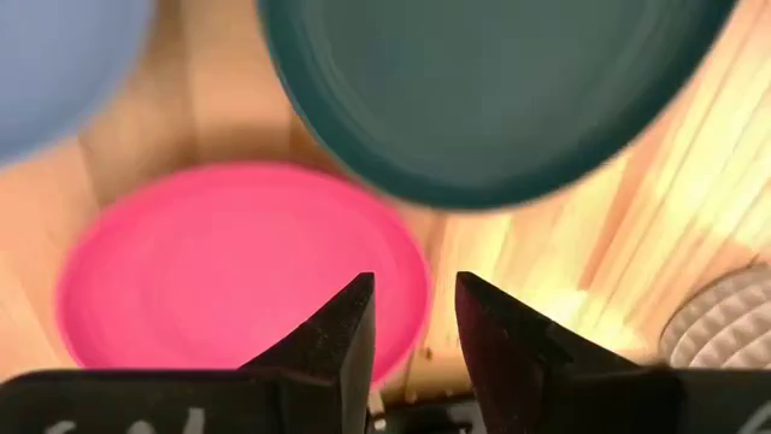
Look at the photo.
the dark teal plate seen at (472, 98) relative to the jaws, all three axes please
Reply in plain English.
I'd say 33 mm to the right, 44 mm up and 102 mm forward.
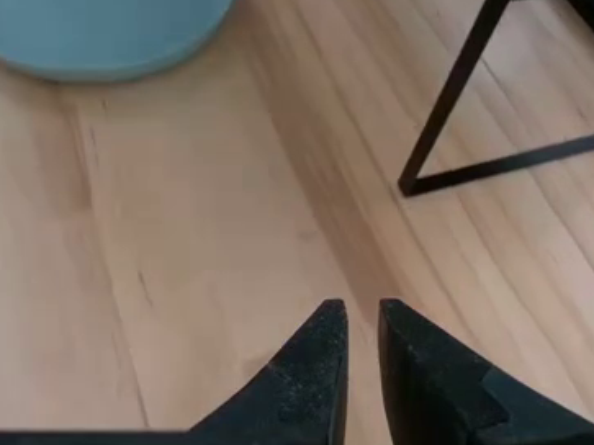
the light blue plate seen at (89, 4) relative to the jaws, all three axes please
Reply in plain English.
I'd say 158 mm to the left, 71 mm up and 273 mm forward.
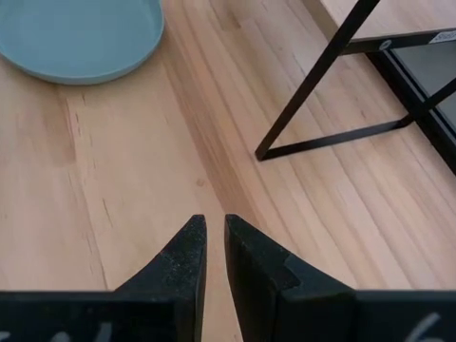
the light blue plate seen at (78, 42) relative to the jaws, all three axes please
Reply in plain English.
I'd say 129 mm to the left, 71 mm up and 259 mm forward.
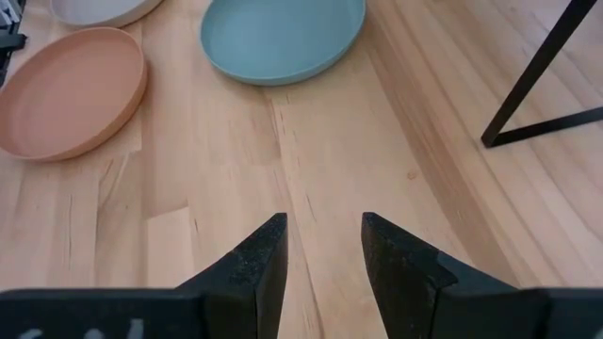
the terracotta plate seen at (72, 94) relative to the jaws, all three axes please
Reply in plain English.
I'd say 282 mm to the left, 15 mm up and 273 mm forward.
